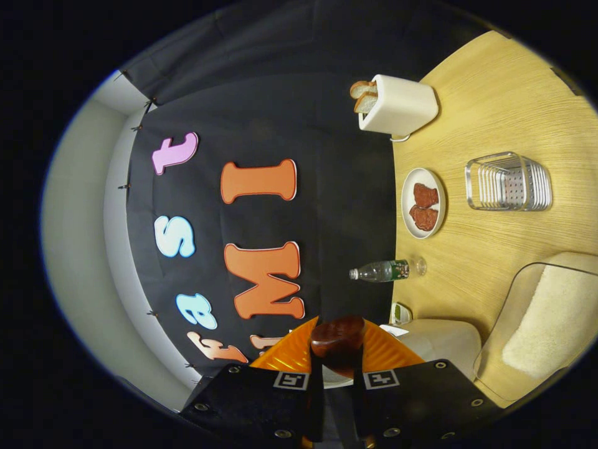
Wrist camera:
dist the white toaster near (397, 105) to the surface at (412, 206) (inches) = 14.4
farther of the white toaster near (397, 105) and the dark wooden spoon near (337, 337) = white toaster
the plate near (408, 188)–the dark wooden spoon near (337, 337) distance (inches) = 24.2
